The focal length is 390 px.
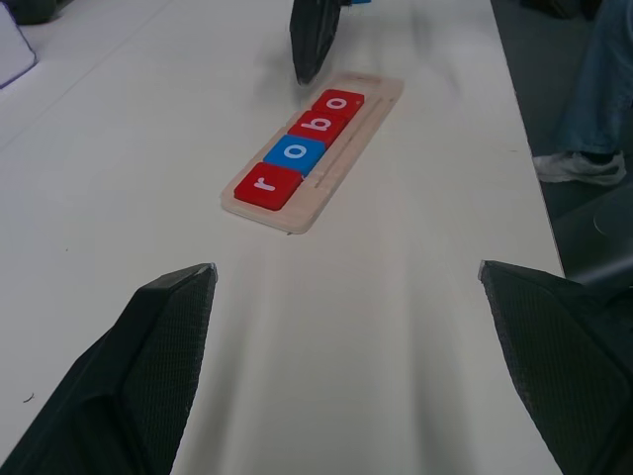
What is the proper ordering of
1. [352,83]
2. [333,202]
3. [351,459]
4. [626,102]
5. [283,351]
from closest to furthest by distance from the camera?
[351,459] → [283,351] → [333,202] → [352,83] → [626,102]

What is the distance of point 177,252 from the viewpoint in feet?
0.698

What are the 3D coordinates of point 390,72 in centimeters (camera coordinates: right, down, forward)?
(5.9, -13.3, 31.1)

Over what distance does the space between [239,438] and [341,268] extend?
8.9 cm

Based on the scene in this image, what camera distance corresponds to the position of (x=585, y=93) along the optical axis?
0.932m

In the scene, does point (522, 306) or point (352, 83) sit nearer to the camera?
point (522, 306)

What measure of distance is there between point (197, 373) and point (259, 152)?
0.626 feet

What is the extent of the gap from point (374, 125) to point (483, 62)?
0.402 ft

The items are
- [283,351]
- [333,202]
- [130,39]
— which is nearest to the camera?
[283,351]

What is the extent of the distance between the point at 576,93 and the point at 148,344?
1170 millimetres

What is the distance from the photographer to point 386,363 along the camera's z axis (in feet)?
0.541

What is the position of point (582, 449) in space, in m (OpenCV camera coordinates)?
(0.046, 0.036, 0.066)

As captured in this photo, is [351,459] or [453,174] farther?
[453,174]

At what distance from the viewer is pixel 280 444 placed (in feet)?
0.487

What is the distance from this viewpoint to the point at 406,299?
0.183 meters

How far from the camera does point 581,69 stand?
3.034 ft

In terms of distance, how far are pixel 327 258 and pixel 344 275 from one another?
0.044 feet

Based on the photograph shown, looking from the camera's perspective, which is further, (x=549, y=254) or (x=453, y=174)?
(x=453, y=174)

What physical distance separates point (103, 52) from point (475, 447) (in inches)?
17.92

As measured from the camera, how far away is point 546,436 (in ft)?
0.254

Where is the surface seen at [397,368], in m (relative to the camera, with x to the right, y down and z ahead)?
(0.034, 0.055, 0.163)

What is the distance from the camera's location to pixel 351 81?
0.993 ft

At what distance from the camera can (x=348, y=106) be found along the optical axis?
280 millimetres
